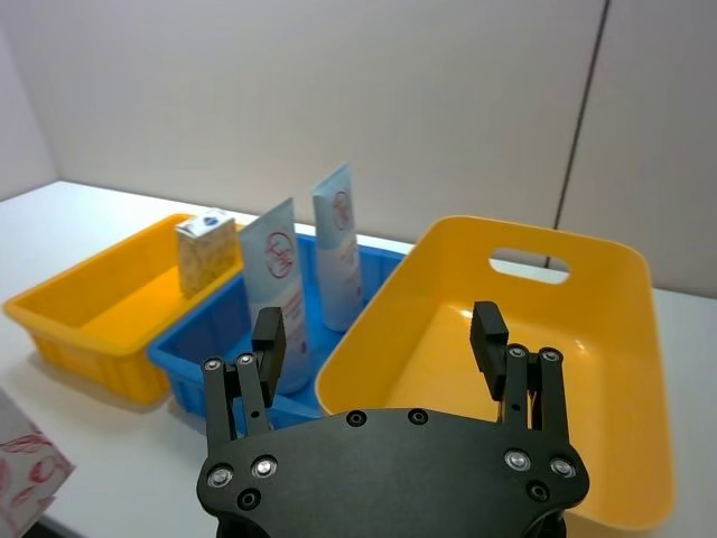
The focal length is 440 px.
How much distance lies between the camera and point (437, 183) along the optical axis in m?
0.57

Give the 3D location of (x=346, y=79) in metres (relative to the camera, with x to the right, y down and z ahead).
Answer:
(-0.017, -0.234, 0.547)

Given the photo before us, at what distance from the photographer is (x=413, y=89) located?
520mm

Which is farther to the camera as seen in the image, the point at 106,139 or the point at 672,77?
the point at 106,139

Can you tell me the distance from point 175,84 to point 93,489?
1.803 ft

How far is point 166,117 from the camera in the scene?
0.69m

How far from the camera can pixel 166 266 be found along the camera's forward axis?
557mm

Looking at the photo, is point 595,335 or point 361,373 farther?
point 595,335

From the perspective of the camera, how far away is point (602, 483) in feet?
0.98

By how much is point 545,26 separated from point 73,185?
0.83 metres

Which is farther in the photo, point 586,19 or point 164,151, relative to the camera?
point 164,151

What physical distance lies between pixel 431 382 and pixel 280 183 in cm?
40.8

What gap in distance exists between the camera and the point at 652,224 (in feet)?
1.56

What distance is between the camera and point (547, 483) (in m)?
0.10

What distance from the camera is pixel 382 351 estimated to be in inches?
13.86

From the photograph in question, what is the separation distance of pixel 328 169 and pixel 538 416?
53.3 cm

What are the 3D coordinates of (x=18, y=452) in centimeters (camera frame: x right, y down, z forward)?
(-12.3, 6.6, 15.6)

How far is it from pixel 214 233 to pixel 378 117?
0.25 meters

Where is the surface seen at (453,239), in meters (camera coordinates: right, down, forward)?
(0.094, -0.028, 0.446)

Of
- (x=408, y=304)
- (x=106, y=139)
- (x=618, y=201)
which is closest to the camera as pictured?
(x=408, y=304)

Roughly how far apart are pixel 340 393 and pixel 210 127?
0.53 metres

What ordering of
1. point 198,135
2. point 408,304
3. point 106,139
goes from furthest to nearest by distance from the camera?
point 106,139, point 198,135, point 408,304

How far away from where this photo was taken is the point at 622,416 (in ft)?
0.99
